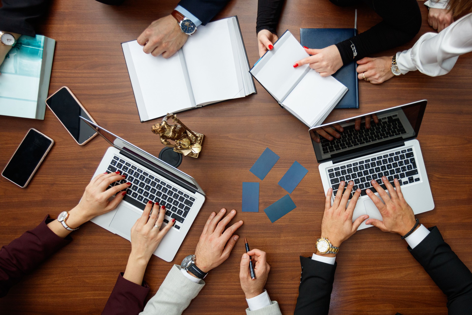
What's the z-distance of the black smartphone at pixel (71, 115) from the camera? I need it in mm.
999
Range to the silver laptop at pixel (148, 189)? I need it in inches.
38.0
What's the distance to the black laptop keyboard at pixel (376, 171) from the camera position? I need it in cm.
93.2
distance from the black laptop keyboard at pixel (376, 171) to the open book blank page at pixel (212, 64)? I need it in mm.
559
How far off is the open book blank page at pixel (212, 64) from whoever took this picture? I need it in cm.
96.7
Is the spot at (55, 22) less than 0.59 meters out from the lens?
no
